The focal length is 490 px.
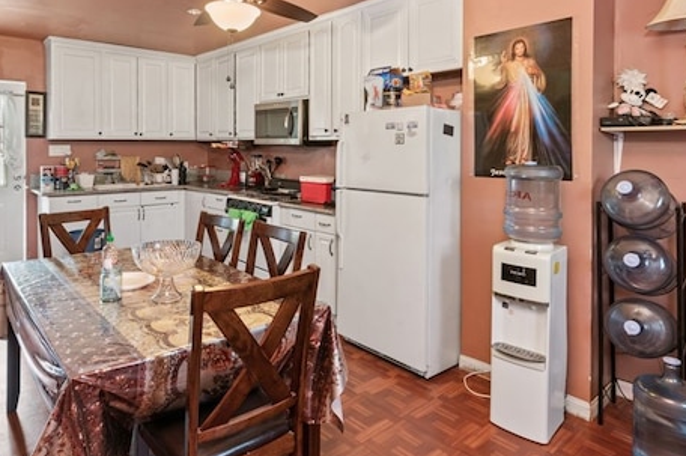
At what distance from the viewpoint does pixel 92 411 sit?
134 centimetres

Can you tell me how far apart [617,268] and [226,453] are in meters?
2.06

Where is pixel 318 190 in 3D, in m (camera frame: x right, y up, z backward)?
(-0.22, 0.32, -4.01)

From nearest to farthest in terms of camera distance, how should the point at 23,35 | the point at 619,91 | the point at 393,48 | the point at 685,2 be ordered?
the point at 685,2 → the point at 619,91 → the point at 393,48 → the point at 23,35

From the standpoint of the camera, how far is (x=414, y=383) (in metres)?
3.07

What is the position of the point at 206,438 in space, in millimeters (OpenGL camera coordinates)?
(-411, -627, -1461)

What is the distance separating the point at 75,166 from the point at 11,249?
1.11 m

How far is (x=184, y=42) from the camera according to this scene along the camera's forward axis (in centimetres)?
495

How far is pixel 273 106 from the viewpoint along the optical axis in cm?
450

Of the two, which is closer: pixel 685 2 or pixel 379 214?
pixel 685 2

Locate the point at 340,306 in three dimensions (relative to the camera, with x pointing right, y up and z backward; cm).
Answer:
(-3, -56, -358)

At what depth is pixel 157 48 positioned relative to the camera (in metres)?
5.21

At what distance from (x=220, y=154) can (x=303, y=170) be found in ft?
5.49

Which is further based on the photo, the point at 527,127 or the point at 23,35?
the point at 23,35

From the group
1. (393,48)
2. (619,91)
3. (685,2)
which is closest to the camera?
(685,2)

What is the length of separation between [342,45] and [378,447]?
114 inches

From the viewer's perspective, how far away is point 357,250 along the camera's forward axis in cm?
337

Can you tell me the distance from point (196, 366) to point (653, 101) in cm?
263

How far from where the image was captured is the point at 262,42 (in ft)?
15.2

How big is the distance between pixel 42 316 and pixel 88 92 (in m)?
3.97

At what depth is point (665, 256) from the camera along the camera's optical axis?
2.48 m

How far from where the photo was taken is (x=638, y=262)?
250 centimetres

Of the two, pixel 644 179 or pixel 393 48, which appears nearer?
pixel 644 179
